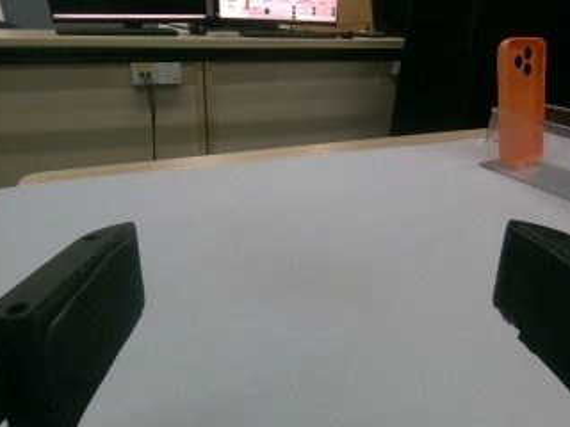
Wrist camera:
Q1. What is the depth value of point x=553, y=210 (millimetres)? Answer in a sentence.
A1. Measured from the camera, point x=553, y=210 is 390 millimetres away.

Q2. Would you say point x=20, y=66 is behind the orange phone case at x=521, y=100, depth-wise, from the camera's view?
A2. yep

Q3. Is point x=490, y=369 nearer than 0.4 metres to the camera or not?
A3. yep

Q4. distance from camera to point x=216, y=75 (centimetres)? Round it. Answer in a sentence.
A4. Point x=216, y=75 lies at roughly 150 centimetres from the camera.

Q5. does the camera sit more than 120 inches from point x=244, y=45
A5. nope

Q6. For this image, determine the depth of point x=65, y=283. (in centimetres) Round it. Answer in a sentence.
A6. The distance between the lens and point x=65, y=283 is 7 centimetres.

